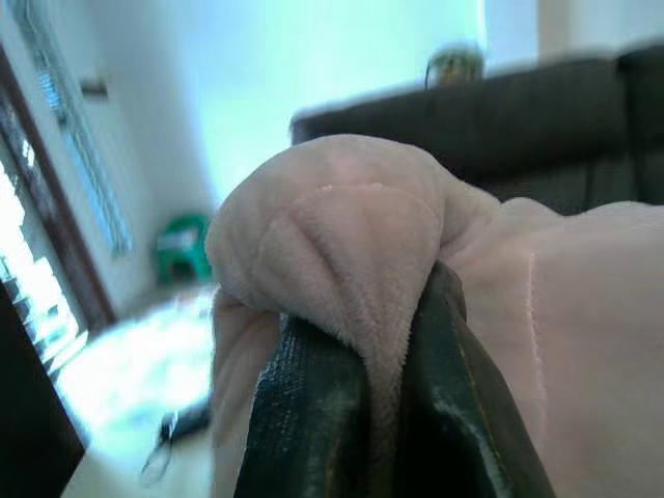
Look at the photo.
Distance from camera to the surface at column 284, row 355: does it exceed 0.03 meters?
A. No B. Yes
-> B. Yes
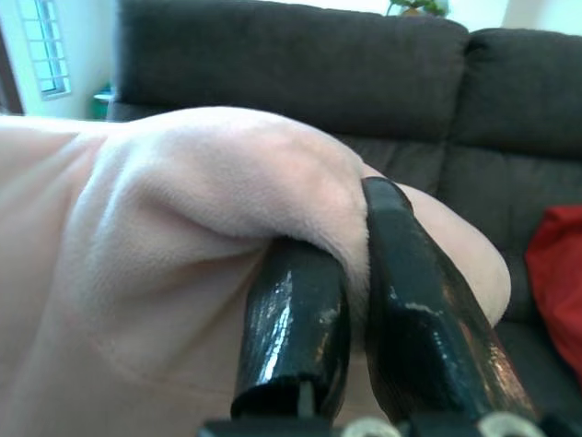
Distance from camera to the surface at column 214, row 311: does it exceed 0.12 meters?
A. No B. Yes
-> A. No
